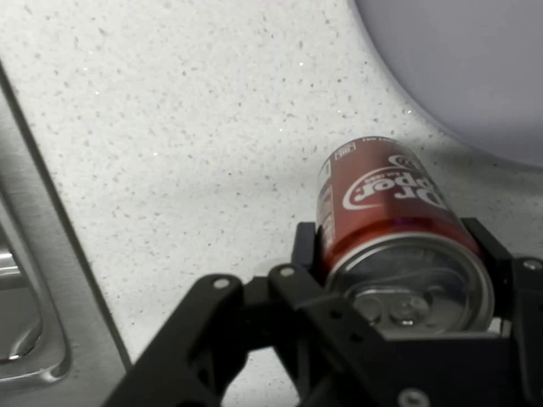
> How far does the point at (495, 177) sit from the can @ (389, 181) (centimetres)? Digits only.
11.2
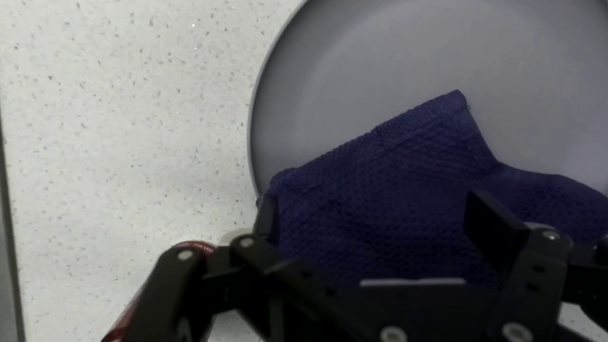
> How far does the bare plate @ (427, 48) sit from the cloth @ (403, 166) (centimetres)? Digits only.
8.2
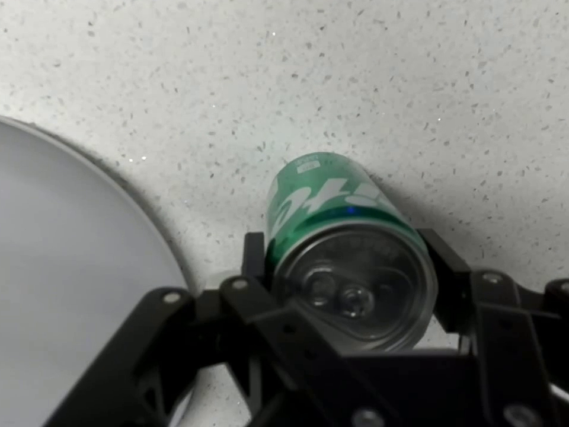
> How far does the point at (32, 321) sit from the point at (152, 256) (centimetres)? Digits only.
8.8
